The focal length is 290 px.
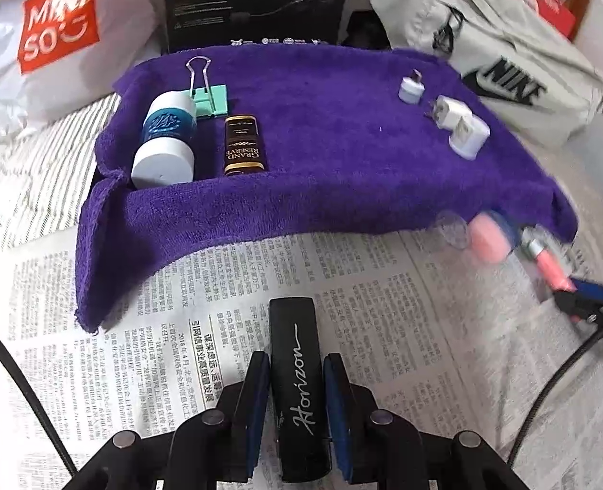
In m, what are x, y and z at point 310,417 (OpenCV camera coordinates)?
(0.004, 0.065, 0.097)

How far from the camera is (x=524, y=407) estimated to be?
112mm

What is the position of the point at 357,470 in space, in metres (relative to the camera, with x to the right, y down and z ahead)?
(0.015, 0.056, 0.057)

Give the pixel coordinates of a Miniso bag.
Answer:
[61, 36]

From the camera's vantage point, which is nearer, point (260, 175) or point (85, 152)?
point (260, 175)

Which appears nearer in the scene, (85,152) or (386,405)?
(386,405)

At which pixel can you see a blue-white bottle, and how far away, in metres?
[166, 139], 0.141 metres

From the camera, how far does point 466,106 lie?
23.4 cm

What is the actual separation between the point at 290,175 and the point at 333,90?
17.3 centimetres

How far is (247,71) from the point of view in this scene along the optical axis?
0.25 metres

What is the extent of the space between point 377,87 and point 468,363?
0.27 metres

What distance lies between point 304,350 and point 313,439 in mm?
37

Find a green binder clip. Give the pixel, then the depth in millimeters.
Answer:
(209, 97), 202 millimeters

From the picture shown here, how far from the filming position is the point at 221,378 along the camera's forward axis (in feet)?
0.37

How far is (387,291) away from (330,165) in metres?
0.09

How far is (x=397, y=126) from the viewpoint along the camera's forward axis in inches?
9.08

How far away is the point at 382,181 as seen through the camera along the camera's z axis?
140mm

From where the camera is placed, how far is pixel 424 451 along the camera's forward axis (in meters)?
0.06

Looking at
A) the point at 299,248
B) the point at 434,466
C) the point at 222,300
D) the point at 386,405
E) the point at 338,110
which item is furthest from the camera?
the point at 338,110

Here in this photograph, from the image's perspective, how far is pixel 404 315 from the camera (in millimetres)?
140

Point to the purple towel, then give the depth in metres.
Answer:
(324, 156), 0.193 metres
